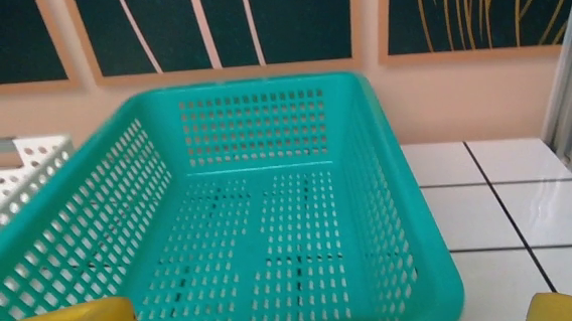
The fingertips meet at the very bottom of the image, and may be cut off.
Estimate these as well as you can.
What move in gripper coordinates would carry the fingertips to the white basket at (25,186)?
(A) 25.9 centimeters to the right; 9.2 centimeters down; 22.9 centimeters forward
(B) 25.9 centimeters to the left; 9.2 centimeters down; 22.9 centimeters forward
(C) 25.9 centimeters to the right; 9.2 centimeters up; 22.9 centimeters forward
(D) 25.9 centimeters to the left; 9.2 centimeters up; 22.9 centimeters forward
B
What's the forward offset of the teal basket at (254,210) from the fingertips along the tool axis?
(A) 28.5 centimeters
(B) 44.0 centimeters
A
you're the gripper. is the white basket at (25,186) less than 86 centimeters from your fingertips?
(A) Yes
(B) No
A
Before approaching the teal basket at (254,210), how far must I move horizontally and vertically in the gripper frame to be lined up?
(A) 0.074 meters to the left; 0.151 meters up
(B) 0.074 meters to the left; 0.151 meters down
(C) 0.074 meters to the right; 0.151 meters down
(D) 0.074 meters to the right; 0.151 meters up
B
